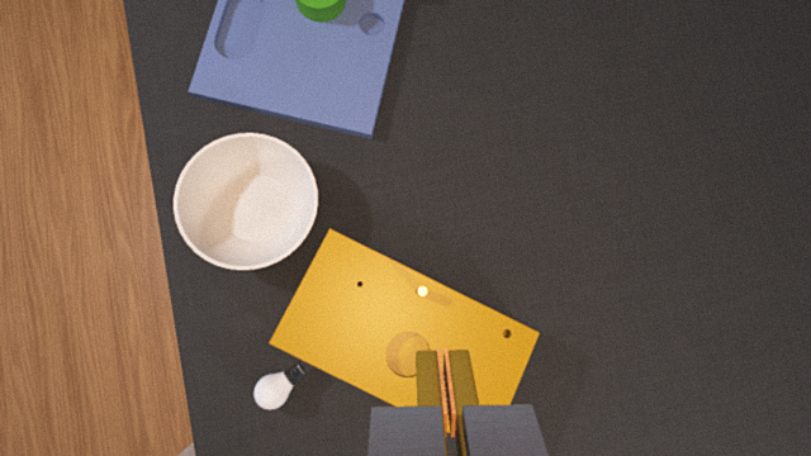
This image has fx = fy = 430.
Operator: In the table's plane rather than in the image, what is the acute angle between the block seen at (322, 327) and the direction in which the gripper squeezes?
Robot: 27 deg.
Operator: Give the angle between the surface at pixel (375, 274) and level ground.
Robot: 0 deg.
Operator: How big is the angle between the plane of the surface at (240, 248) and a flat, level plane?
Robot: 44 deg.
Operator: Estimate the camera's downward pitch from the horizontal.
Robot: 80 deg.
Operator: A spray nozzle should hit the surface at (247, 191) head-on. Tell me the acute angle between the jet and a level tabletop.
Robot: 90 deg.
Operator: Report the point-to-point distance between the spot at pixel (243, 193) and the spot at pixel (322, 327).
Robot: 15 cm.
